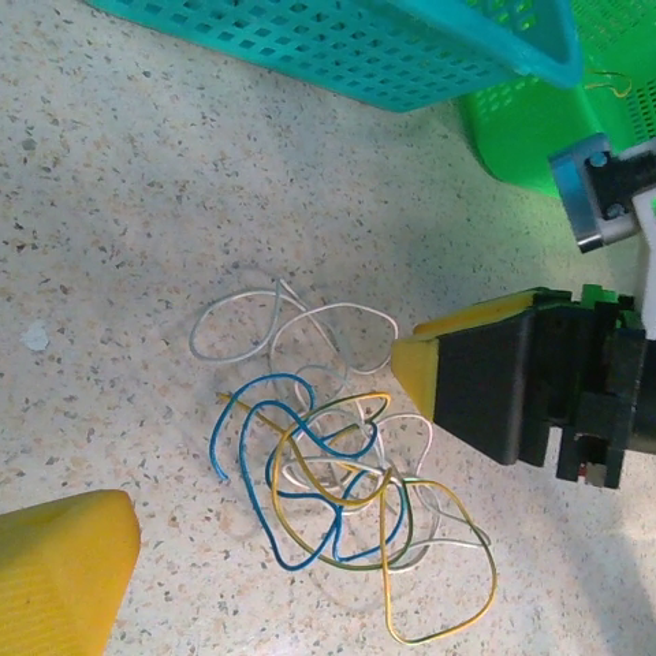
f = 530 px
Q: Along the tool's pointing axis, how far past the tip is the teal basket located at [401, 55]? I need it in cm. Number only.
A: 21.5
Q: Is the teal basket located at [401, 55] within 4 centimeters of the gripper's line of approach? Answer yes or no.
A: No.
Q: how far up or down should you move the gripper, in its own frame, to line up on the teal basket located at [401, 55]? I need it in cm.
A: up: 7.4
